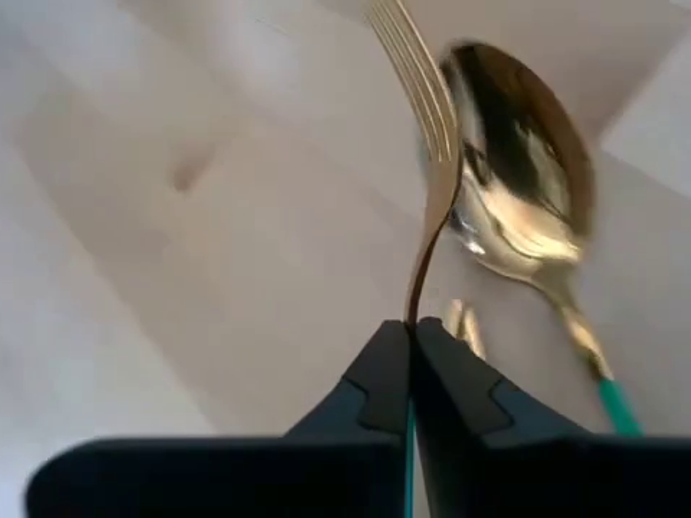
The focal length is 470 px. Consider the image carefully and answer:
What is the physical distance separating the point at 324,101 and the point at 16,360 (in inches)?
7.25

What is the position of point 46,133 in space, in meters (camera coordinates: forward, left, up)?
(0.257, 0.160, 0.068)

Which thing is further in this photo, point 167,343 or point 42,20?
point 42,20

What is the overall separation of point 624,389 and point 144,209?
7.54 inches

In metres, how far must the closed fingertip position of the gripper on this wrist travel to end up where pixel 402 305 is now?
0.038

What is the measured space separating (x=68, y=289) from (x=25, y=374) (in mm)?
42

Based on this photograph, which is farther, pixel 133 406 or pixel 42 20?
pixel 42 20

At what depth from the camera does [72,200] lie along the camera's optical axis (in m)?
0.232

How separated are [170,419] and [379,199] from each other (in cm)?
11.1

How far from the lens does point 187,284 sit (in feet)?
0.613

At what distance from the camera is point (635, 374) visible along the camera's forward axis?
0.374 feet

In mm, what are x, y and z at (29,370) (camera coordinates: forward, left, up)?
(216, 142, -50)

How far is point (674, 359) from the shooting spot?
111 millimetres

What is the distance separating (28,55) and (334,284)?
26.2 cm

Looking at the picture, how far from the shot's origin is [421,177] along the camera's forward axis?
0.502ft

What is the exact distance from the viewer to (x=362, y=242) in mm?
158

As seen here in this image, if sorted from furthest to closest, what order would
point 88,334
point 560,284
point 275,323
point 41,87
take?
point 41,87
point 88,334
point 275,323
point 560,284

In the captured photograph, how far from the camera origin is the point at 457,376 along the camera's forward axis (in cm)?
7.3

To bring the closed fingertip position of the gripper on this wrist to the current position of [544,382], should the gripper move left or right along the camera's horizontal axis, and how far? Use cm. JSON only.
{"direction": "right", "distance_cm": 3.8}

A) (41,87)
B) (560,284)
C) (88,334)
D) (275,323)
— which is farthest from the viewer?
(41,87)

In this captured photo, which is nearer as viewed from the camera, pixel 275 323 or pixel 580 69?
pixel 580 69

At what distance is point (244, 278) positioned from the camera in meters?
0.176

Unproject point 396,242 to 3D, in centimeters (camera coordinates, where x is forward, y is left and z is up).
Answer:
(15.2, -1.7, 0.5)

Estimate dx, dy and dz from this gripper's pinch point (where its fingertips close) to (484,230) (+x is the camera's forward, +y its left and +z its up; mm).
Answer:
(22, -24, 26)

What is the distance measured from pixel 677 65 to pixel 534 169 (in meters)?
0.051

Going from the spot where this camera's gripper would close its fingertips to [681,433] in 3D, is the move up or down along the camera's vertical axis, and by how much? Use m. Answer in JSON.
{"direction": "down", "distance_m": 0.024}

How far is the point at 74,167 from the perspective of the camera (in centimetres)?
23.9
